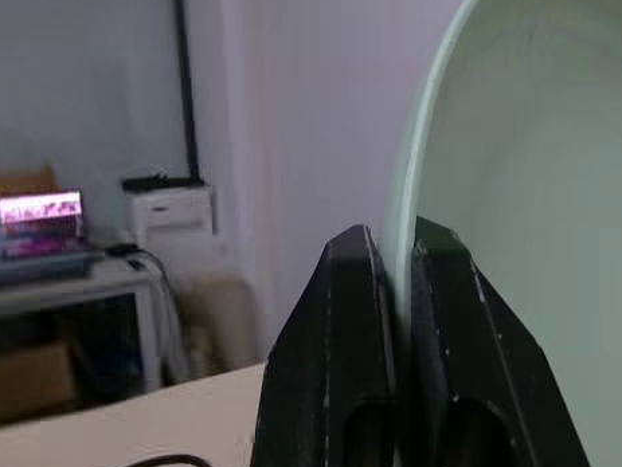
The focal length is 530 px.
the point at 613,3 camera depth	6 inches
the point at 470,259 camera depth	3 inches
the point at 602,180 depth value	6 inches
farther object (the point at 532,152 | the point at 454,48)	the point at 532,152
